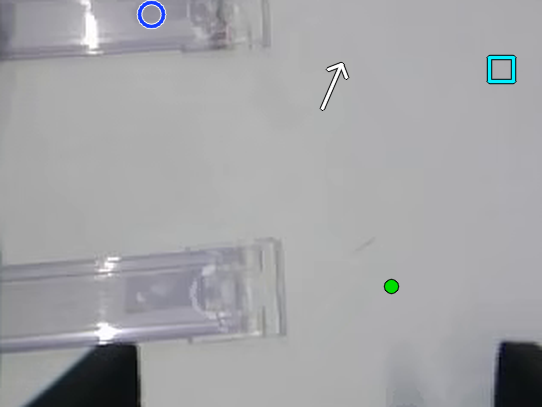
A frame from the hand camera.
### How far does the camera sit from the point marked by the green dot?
32.8 centimetres.

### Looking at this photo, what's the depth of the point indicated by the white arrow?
35.9 centimetres.

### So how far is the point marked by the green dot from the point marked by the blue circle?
15.8 centimetres.

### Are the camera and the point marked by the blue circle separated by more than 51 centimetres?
No.

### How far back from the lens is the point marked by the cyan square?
35.4 centimetres.

